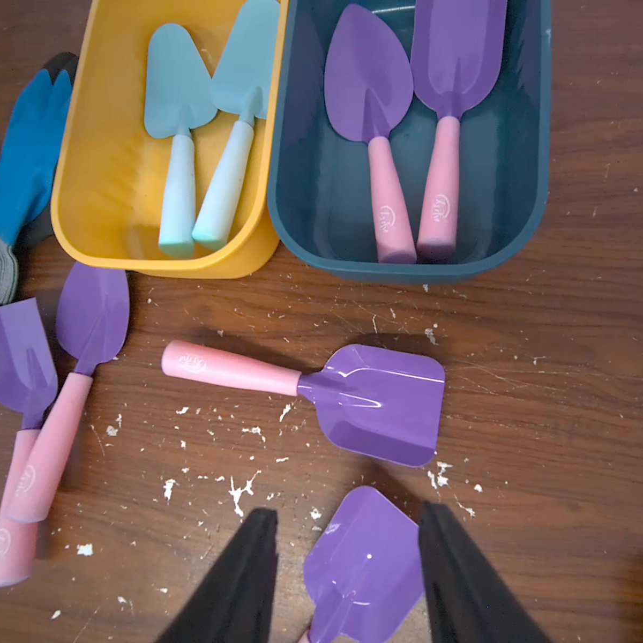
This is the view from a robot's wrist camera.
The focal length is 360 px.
**Moving from the pink handle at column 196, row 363 to the purple shovel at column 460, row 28, does the horizontal pixel coordinate increase?**
Yes

**True or false: from the camera, it is false that the pink handle is right of the purple shovel?**
True

